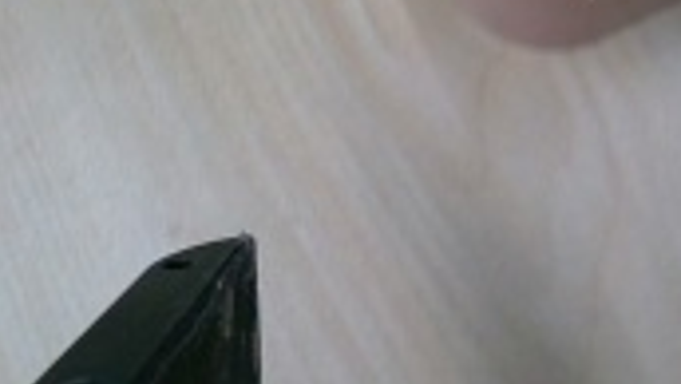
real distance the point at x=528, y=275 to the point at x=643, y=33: 5.1 centimeters
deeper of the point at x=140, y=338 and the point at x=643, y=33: the point at x=643, y=33
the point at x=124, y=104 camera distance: 17.8 centimeters
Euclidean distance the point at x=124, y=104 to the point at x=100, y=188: 1.7 centimeters
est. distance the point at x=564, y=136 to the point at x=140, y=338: 10.4 centimeters
